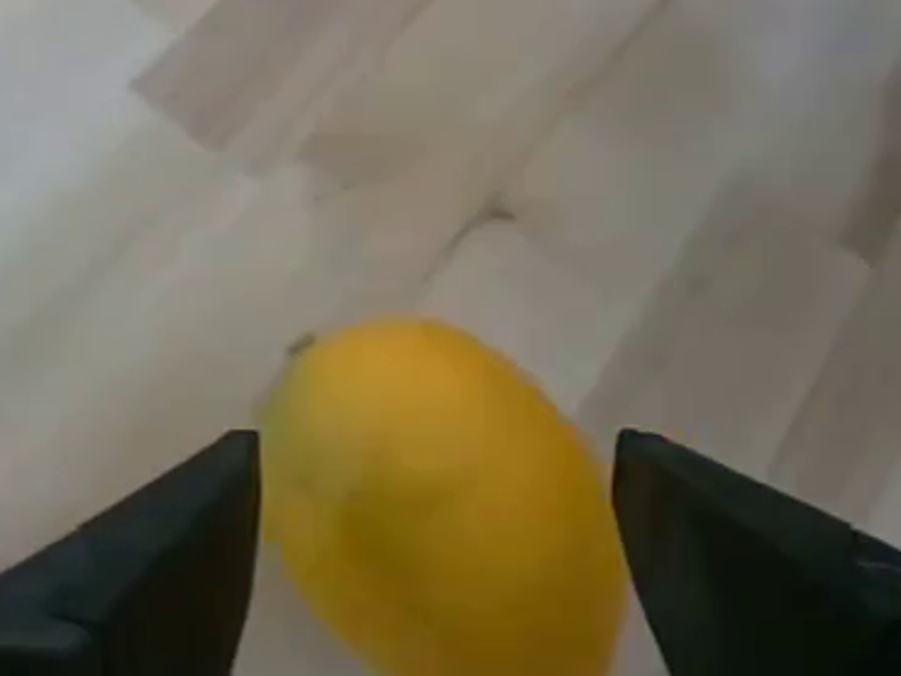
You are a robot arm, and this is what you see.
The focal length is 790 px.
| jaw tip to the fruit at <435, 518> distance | 12 mm |
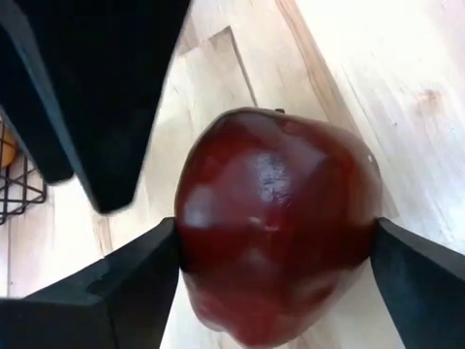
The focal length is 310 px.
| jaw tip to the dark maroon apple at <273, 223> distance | 26 mm |
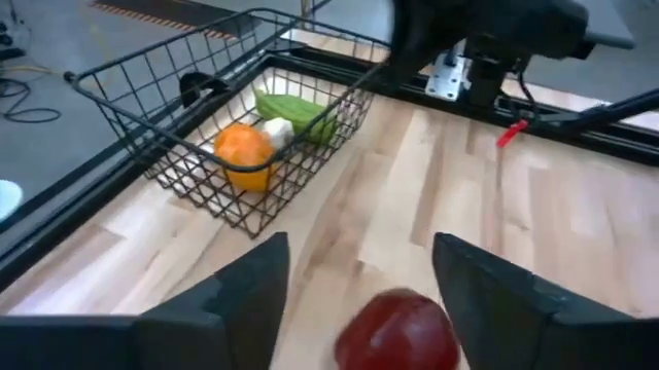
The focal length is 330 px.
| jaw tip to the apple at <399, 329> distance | 136 mm |
